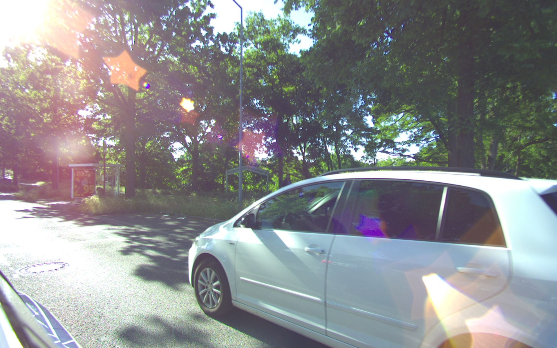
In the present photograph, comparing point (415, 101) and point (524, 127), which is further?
point (524, 127)

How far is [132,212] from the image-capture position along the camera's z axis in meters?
12.9

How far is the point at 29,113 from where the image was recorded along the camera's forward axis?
23.0 m

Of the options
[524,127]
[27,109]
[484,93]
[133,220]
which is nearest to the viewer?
[484,93]

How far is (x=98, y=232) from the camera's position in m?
8.72

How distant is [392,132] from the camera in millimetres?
29185

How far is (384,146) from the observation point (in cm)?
2375

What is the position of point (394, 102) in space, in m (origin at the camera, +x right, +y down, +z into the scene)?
(3.36, -1.92, 8.10)

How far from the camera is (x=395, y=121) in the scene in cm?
2649

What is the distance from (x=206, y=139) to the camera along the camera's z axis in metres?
25.4

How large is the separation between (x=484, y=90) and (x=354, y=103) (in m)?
2.23

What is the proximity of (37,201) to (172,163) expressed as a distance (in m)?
16.0

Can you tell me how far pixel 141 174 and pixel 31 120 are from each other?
39.0 ft

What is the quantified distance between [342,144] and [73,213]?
68.4 ft

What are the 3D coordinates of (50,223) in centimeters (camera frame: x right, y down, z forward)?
(-802, 175, 1039)

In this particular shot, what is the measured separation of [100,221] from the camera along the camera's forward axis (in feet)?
37.2

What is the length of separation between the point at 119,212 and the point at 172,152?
20852 millimetres

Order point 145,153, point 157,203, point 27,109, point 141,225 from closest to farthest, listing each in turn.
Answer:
point 141,225 → point 157,203 → point 27,109 → point 145,153

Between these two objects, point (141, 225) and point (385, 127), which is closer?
point (141, 225)

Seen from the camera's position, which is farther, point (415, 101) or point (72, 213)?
point (72, 213)

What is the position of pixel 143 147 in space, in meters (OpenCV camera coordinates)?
(-13.72, -2.57, 30.40)

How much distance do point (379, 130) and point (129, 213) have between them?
2289 centimetres

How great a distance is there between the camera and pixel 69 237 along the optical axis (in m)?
7.66
